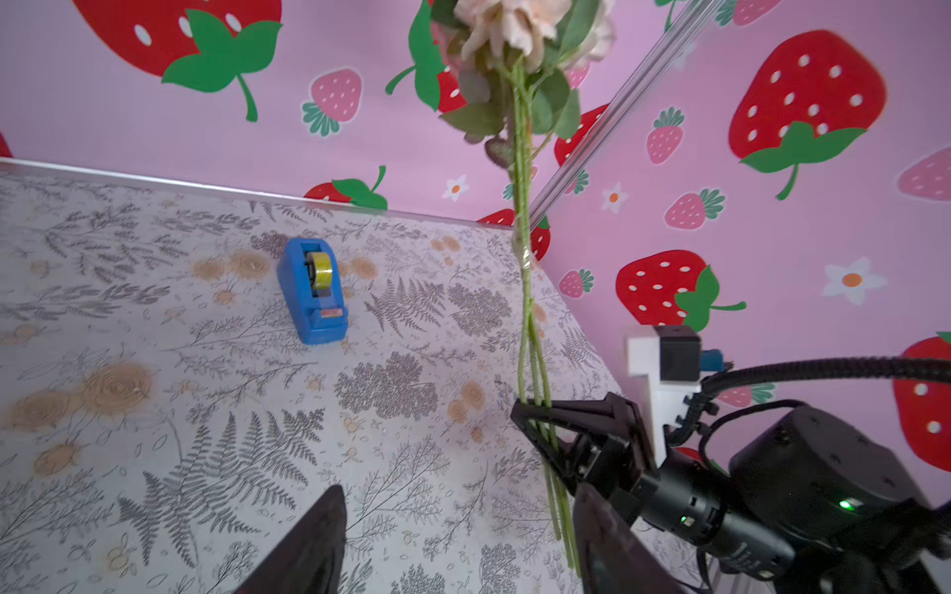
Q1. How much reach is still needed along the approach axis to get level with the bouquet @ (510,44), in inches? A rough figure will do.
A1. I'd say 7 in.

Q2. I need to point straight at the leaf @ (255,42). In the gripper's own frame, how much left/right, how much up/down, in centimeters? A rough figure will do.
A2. Move the gripper 21 cm left and 16 cm up.

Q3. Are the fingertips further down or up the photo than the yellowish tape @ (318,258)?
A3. In the photo, the fingertips appear further down.

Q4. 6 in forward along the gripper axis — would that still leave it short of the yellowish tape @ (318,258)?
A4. yes

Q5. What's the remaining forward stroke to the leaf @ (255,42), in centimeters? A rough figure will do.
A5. Close to 36 cm.

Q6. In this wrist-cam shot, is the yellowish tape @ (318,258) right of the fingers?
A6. no

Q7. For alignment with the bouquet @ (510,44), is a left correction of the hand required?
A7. no

